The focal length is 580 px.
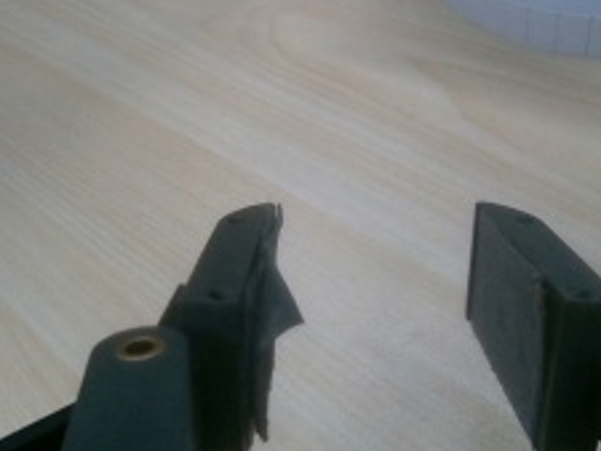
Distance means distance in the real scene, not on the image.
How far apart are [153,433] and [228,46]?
0.680 ft

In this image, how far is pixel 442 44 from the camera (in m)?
0.207

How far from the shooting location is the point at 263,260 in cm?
8.6

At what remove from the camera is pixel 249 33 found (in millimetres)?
242

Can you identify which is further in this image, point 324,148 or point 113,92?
point 113,92

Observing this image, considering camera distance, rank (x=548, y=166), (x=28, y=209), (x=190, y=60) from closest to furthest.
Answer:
(x=548, y=166)
(x=28, y=209)
(x=190, y=60)

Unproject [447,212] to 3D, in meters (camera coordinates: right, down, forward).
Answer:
(0.042, -0.004, 0.165)

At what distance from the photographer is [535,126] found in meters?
0.174

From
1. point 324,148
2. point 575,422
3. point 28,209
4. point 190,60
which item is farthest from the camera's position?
point 190,60

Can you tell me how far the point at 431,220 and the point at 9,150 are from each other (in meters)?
0.173

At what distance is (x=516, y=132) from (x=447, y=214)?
0.037 m

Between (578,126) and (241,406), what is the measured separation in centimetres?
14.2

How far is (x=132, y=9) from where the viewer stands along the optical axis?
0.915 ft

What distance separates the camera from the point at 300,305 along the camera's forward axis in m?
0.161

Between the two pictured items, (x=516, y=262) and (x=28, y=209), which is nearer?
(x=516, y=262)

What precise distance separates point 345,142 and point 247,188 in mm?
36

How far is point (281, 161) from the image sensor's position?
0.194 meters

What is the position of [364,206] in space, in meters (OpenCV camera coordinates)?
(0.020, -0.006, 0.175)

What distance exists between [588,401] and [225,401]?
0.046m

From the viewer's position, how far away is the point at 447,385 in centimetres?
13.7

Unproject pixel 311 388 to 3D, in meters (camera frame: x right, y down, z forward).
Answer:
(0.003, 0.041, 0.146)

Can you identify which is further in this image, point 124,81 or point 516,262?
point 124,81

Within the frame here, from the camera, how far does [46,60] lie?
0.892 ft
